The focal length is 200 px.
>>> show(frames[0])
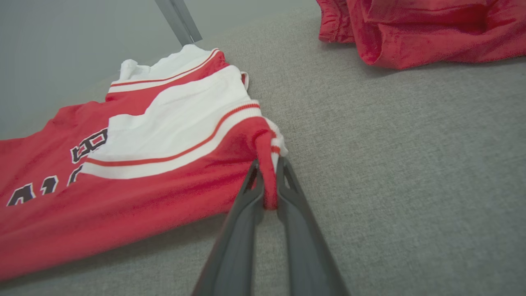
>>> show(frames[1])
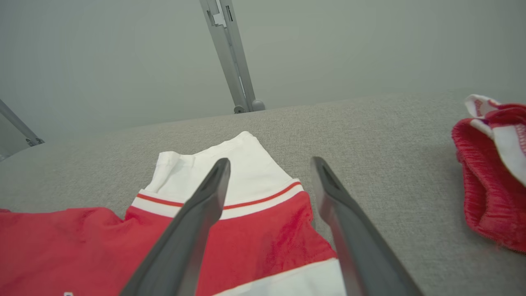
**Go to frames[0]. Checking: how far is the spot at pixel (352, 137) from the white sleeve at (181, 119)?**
136 millimeters

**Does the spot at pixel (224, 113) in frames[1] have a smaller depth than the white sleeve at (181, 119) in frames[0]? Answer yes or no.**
no

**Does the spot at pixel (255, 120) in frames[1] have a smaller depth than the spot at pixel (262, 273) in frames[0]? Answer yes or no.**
no

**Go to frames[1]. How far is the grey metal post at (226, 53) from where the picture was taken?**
566 millimeters

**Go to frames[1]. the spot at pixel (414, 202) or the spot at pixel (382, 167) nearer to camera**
the spot at pixel (414, 202)

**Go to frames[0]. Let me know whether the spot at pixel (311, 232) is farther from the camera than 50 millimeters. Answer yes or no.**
yes

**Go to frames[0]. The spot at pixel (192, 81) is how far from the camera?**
208 millimeters

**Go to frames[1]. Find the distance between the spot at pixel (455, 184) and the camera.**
161 millimeters

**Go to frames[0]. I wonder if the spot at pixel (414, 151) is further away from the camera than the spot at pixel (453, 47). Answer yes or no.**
no

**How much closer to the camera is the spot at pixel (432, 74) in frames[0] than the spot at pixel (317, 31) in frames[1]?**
350 millimeters

